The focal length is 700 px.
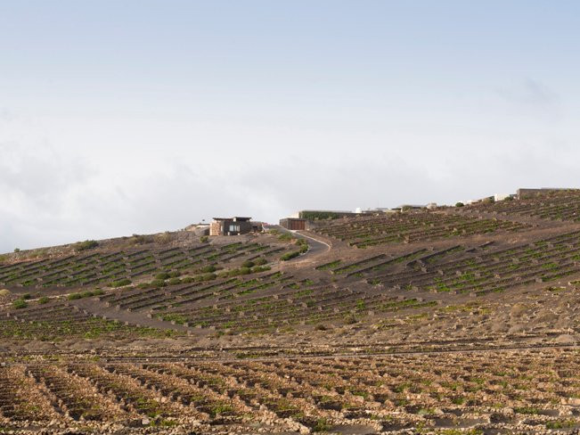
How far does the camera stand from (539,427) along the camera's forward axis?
24.1m

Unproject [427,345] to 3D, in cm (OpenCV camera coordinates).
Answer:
(1082, 1018, 5672)

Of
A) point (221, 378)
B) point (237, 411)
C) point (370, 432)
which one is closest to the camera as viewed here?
point (370, 432)

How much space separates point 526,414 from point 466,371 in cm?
1374

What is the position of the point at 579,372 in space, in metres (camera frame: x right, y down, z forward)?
(14.94, 8.05, 37.70)

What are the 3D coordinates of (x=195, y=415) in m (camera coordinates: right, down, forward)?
(-4.07, 8.55, 29.82)

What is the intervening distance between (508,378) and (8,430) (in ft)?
81.2

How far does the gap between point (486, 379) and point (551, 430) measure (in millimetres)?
13775

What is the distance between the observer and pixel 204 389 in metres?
36.7

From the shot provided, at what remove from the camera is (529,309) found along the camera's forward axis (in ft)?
242

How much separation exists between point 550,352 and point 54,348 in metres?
43.5

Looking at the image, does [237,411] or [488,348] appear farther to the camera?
[488,348]

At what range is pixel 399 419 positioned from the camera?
89.5ft

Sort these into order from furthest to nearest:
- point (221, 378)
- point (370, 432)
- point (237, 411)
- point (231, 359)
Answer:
point (231, 359), point (221, 378), point (237, 411), point (370, 432)

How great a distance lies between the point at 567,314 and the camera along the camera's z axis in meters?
69.3

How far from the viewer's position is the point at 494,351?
50.8m

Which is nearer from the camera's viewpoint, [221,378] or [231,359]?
[221,378]

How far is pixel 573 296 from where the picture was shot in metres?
78.6

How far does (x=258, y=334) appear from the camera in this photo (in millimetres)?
75250

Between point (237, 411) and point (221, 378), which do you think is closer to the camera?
point (237, 411)

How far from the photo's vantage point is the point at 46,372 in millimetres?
45703

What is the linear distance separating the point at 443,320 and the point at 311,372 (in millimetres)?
33520

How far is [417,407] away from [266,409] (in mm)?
6455
